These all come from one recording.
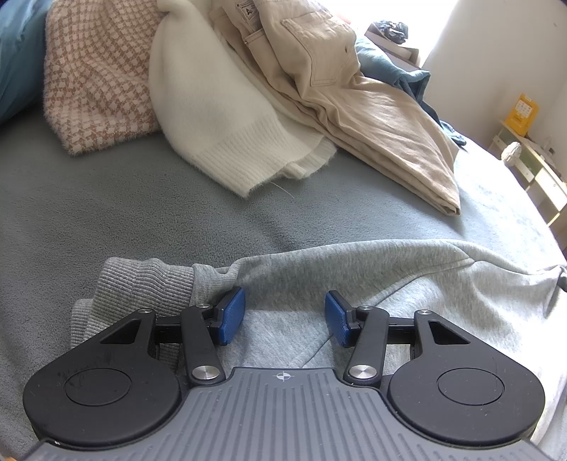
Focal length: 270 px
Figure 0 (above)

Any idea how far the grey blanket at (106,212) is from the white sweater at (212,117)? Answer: 126 mm
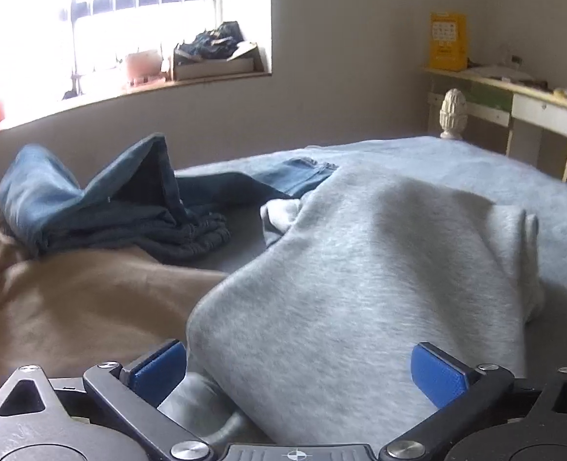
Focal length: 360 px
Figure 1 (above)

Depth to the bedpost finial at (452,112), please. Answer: 951 mm
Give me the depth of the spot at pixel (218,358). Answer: 179 mm
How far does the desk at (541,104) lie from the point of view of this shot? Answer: 1042 mm
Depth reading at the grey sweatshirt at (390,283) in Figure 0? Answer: 175 mm
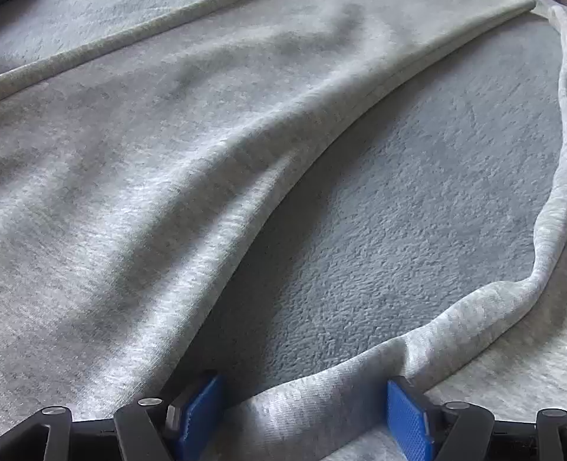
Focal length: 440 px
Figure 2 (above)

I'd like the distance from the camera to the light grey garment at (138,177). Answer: 214 mm
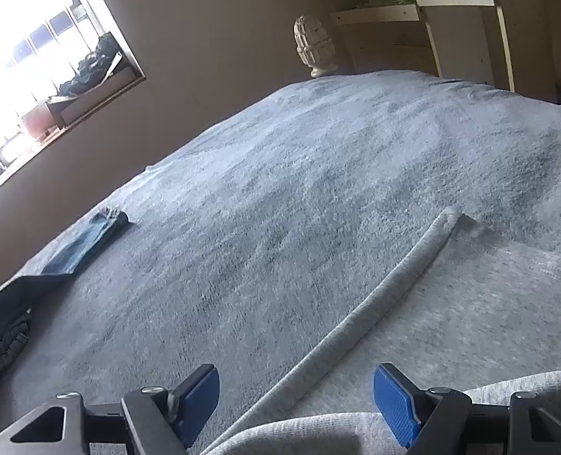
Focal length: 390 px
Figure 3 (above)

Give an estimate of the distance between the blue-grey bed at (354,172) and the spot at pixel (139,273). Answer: 286 mm
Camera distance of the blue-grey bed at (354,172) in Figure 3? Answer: 450 mm
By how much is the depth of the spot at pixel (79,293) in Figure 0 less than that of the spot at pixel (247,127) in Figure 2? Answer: 98 mm
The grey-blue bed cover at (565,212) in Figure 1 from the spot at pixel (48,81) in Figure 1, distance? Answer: 2239 mm
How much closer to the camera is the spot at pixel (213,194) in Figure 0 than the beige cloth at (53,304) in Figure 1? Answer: 33 mm
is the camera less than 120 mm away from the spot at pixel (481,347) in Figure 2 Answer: no
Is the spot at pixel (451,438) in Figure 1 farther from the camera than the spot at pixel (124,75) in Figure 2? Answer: no
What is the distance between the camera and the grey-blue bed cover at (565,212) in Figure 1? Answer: 523 mm
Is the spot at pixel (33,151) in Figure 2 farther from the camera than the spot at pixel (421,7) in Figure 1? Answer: no
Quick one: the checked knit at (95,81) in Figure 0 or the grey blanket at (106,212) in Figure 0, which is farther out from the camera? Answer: the checked knit
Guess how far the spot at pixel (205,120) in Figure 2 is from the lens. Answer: 249 mm
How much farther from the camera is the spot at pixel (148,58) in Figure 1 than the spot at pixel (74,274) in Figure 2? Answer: 1326 mm
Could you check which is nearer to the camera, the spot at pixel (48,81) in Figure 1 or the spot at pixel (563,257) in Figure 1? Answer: the spot at pixel (563,257) in Figure 1
